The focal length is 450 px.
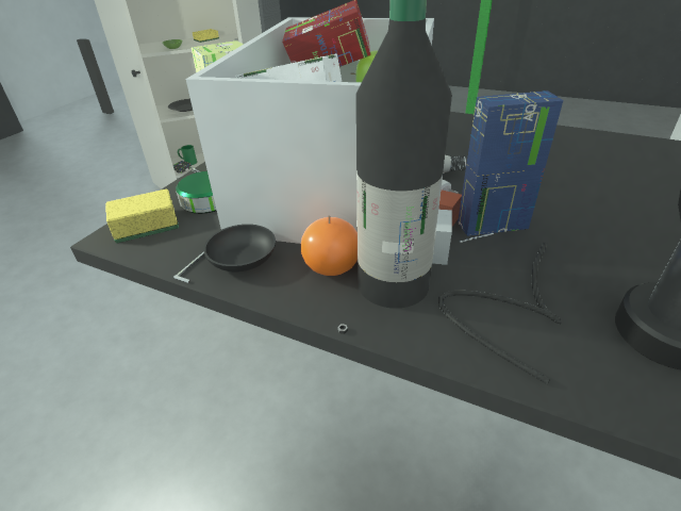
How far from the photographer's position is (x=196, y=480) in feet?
3.483

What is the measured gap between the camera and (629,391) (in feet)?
1.380

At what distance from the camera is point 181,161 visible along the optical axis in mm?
2375

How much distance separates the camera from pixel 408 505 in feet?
3.289

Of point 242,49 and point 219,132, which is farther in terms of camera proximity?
point 242,49

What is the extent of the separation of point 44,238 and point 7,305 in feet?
1.366

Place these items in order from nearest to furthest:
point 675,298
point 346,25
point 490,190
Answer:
1. point 675,298
2. point 490,190
3. point 346,25

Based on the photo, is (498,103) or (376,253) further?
(498,103)

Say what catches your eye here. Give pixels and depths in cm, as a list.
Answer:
- can (196, 194): 67.8 cm
- box (507, 160): 56.3 cm
- sponge (140, 215): 63.3 cm
- bowl (239, 247): 61.7 cm

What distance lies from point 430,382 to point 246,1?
6.110ft

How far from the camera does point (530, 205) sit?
24.11 inches

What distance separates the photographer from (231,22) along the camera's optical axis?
7.214 feet

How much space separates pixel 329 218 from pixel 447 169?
1.019 feet

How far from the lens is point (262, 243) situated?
616 millimetres

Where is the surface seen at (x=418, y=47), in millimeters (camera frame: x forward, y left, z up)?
(370, -65, 173)

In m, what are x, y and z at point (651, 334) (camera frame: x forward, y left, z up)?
(0.434, -0.303, -0.077)

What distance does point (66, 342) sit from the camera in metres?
1.427

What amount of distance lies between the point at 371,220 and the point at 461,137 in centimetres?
52.8
